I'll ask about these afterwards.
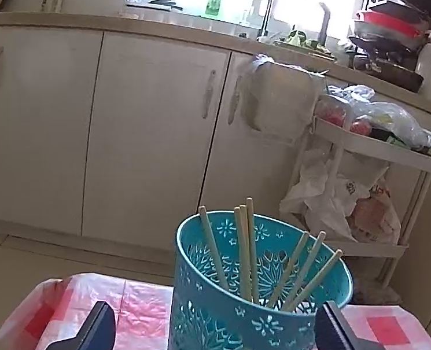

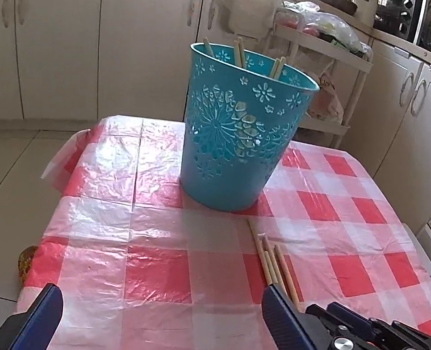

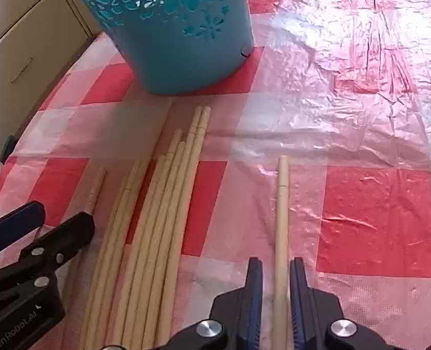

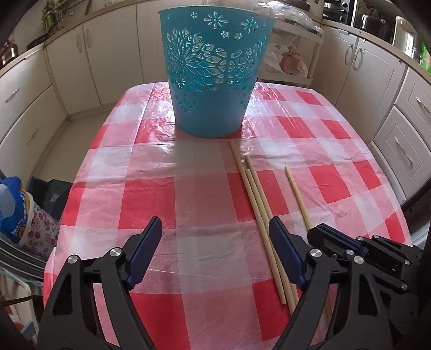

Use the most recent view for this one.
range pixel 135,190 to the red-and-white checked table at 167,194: 1.3 inches
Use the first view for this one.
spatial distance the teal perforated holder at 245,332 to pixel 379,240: 34.9 inches
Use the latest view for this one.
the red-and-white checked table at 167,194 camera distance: 6.1 inches
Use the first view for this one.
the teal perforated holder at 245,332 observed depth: 7.6 inches
